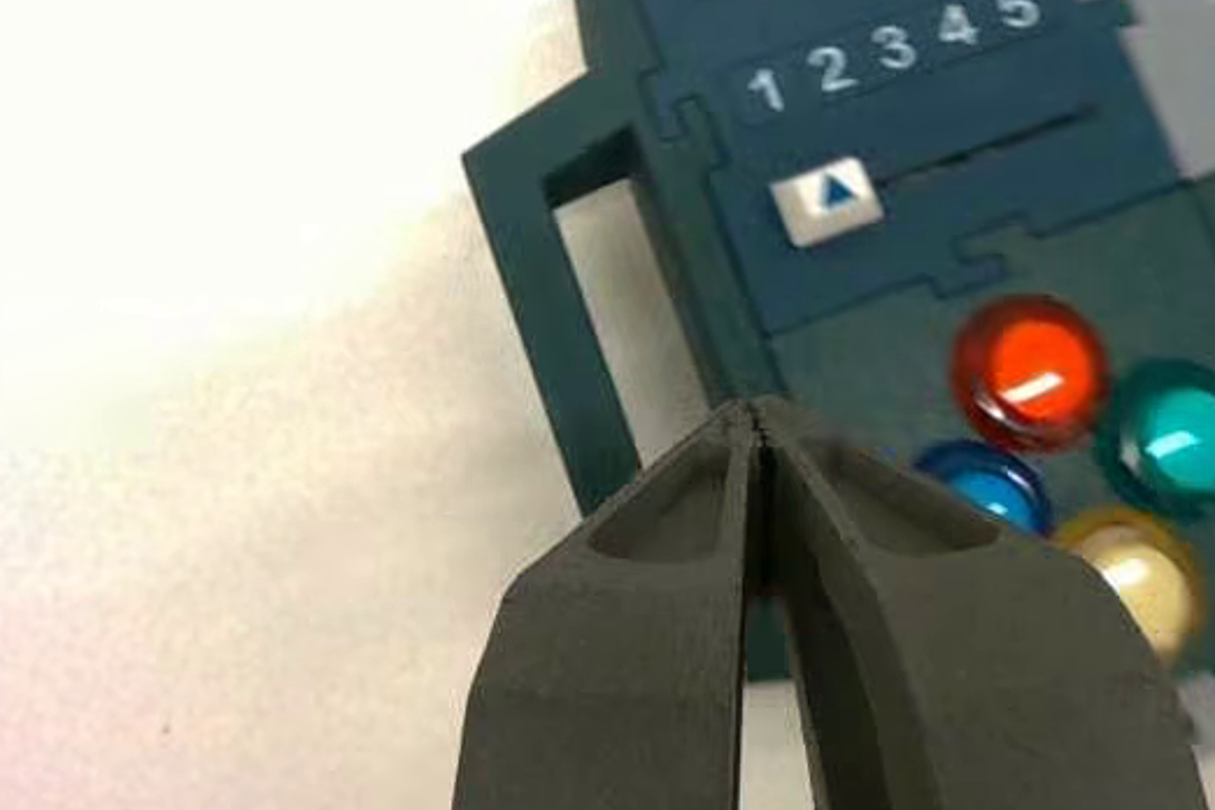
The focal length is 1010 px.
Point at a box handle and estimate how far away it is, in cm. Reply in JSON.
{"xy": [538, 287], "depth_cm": 20.9}
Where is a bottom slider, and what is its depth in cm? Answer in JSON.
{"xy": [825, 196], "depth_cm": 20.0}
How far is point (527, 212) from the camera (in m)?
0.211
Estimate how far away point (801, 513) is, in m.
0.108
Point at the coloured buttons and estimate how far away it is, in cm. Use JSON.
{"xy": [1034, 368], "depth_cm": 20.2}
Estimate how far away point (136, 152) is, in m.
0.299
